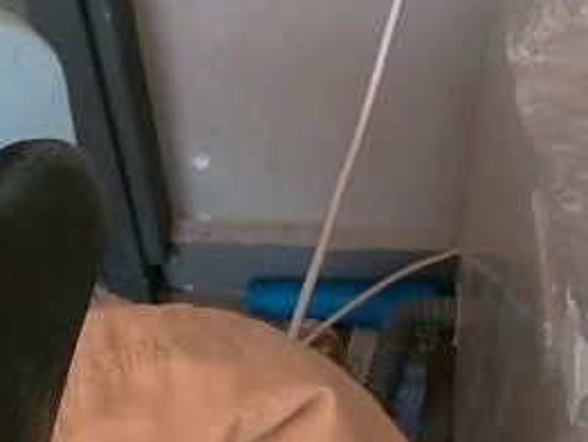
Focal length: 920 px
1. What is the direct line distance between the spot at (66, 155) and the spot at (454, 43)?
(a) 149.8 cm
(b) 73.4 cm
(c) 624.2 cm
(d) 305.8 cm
(b) 73.4 cm
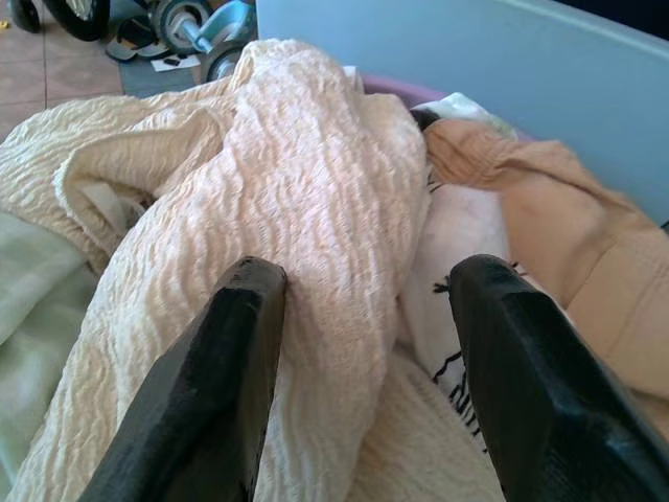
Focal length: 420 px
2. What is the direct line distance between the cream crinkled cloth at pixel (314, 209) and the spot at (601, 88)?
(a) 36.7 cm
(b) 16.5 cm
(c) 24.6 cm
(c) 24.6 cm
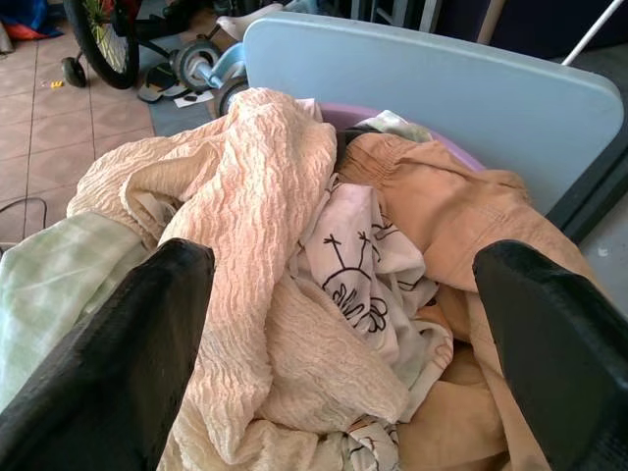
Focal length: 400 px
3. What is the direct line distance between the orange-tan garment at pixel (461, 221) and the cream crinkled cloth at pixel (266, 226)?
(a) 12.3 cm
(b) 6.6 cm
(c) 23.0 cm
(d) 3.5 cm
(a) 12.3 cm
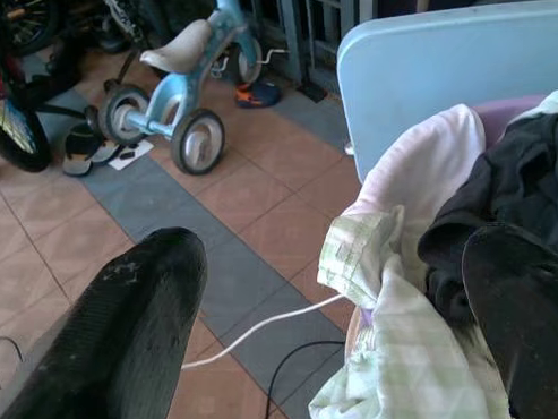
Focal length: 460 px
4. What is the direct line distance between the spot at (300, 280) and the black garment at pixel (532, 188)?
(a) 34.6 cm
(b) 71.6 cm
(b) 71.6 cm
